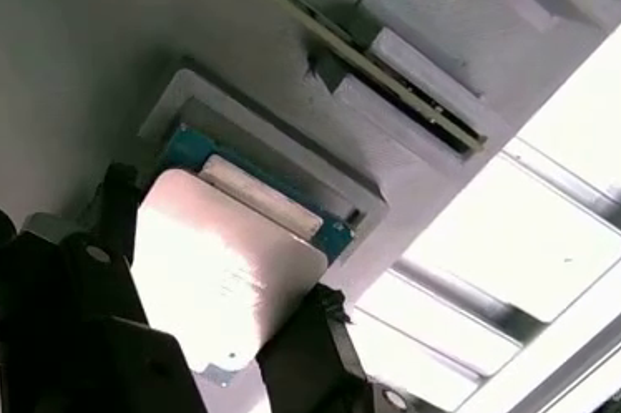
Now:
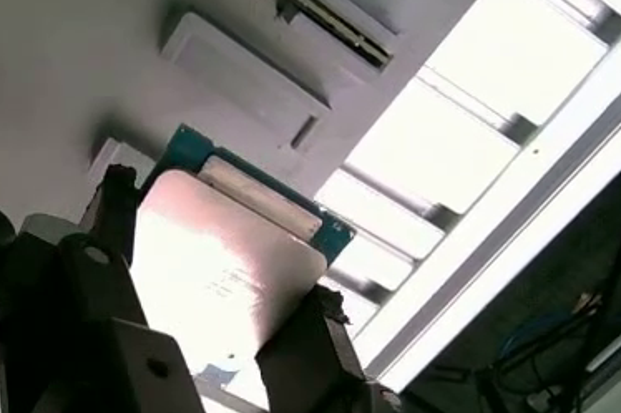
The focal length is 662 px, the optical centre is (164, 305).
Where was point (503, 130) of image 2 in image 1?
[608, 213]
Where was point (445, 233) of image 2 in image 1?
[523, 344]
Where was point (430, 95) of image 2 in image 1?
[517, 174]
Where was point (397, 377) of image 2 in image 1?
out of view
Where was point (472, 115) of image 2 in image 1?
[572, 200]
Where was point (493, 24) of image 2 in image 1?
[615, 80]
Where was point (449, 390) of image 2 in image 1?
out of view
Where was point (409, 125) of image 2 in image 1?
[485, 213]
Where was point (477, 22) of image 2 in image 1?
[592, 78]
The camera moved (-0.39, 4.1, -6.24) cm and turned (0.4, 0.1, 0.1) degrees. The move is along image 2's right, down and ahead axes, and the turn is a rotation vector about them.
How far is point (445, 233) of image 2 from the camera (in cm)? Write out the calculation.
Same point in image 1: (523, 344)
Lens distortion: small
With the camera's turn undone = (523, 344) rotated by (-0.4, -0.1, -0.1) degrees = (522, 348)
Disparity in y = 348 - 233 = 115 px
Pixels from centre = 348 - 305 = 43 px
Depth = (focal length * move down - pixels from centre * move ahead) / disparity = (662 * 4.1 - 43 * (-6.24)) / 115 = (2714.2 - (-268.32)) / 115 = 2982.52 / 115 = 25.9 cm
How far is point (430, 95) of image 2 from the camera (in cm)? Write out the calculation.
Same point in image 1: (517, 174)
Lens distortion: small
With the camera's turn undone = (517, 174) rotated by (-0.4, -0.1, -0.1) degrees = (515, 178)
Disparity in x = 515 - 430 = 85 px
Pixels from centre = 515 - 164 = 351 px
Depth = (focal length * move right - pixels from centre * move ahead) / disparity = (662 * (-0.39) - 351 * (-6.24)) / 85 = (-258.18 - (-2190.24)) / 85 = 1932.06 / 85 = 22.7 cm
